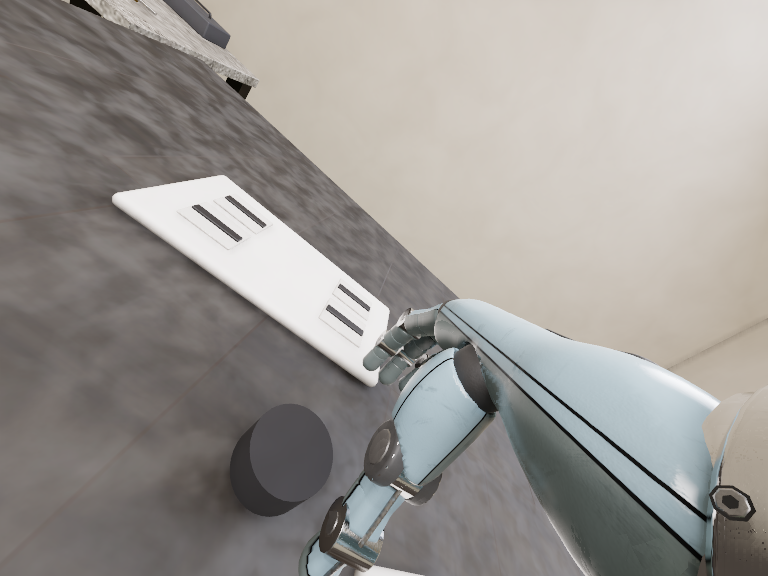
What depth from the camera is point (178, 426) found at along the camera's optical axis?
0.178 m

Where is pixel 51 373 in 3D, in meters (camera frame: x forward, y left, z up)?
(0.156, 0.179, -0.046)

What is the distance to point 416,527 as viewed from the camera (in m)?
0.243

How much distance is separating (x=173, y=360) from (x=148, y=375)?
0.058ft

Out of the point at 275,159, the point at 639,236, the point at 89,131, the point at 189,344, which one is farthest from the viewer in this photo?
the point at 639,236

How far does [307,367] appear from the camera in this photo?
0.913ft

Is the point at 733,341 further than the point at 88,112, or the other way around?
the point at 733,341

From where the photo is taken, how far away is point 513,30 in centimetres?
162.5

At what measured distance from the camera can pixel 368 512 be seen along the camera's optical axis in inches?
4.24

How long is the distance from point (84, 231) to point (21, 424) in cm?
14.6

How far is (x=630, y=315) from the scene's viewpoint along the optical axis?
2163mm

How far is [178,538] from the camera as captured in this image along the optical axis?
14.7 centimetres

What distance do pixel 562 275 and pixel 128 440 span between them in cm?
245.0

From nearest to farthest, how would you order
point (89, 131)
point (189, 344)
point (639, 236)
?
point (189, 344)
point (89, 131)
point (639, 236)

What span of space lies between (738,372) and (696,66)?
1.930 m

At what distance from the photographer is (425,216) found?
2.113 metres

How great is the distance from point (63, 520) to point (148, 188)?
25.9 cm

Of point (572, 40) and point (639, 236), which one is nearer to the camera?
point (572, 40)

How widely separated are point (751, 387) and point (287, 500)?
116.77 inches

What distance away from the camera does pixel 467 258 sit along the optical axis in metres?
2.188

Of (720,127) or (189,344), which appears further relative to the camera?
(720,127)

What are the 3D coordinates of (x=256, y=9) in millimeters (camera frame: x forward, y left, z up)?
(1776, 783, 1710)

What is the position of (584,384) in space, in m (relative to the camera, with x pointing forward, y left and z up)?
(0.060, -0.042, -0.020)
